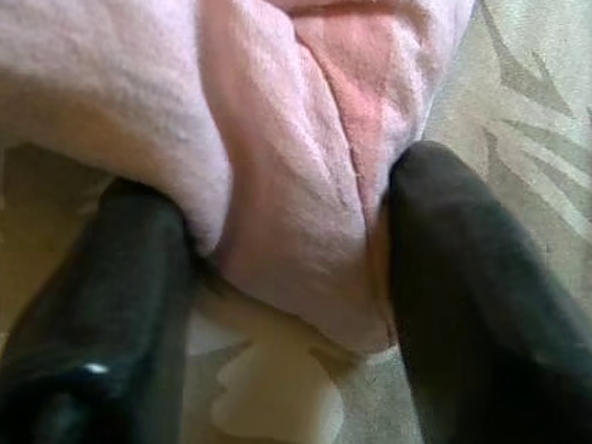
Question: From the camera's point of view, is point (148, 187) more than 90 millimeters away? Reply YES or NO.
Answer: NO

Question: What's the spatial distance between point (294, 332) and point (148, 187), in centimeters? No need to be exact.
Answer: Roughly 4 centimeters.

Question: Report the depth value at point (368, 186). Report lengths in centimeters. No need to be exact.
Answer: Estimated at 8 centimeters.

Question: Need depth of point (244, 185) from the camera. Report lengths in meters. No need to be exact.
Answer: 0.08 meters.

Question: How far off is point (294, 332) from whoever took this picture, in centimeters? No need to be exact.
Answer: It's about 9 centimeters away.

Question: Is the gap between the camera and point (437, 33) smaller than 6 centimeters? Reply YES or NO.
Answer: NO

